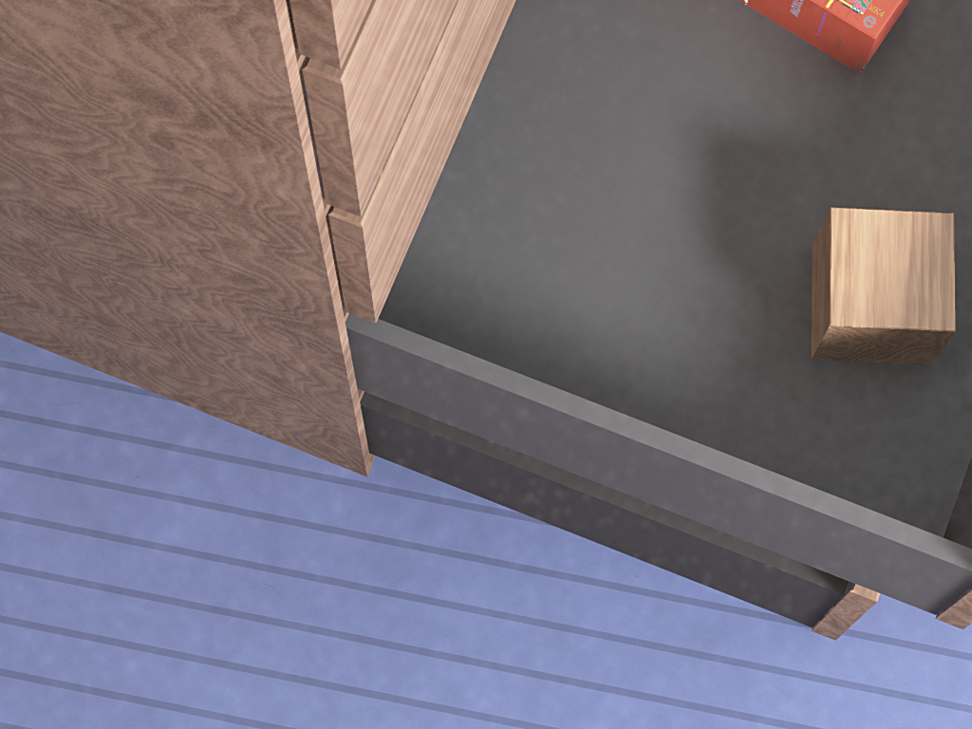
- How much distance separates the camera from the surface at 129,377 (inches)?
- 41.2 inches
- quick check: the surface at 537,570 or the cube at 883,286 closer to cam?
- The cube at 883,286
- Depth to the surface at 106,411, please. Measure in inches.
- 41.6 inches
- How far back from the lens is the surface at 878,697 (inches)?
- 40.2 inches
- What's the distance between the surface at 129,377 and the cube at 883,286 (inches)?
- 14.5 inches
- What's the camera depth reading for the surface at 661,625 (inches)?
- 40.6 inches
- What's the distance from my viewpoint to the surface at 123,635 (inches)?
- 40.4 inches
